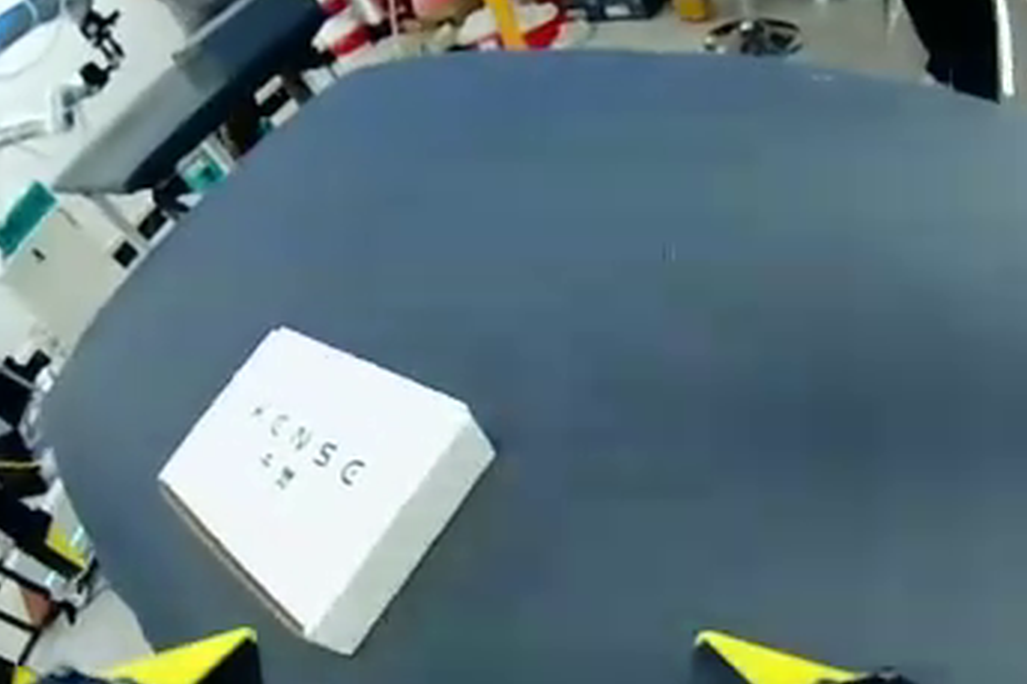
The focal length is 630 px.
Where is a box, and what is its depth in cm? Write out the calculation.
Location: (326, 473)
Edge pixels: (244, 577), (397, 374)
Span in the image = sqrt((397 - 244)**2 + (577 - 374)**2) = 254 px
Actual span ~ 15.2 cm
Distance = focal length * actual span / span in the image = 630 * 15.2 / 254 = 37.7 cm
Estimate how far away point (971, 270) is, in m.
0.284
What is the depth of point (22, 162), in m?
2.220
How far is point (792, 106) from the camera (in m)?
0.427
